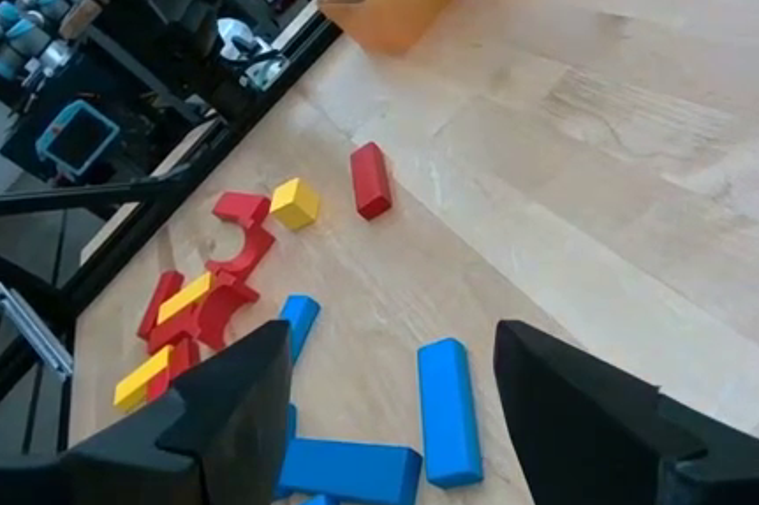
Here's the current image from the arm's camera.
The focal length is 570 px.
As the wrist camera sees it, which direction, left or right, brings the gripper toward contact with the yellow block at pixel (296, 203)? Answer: left
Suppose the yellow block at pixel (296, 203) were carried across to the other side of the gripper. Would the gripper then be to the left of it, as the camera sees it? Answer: yes
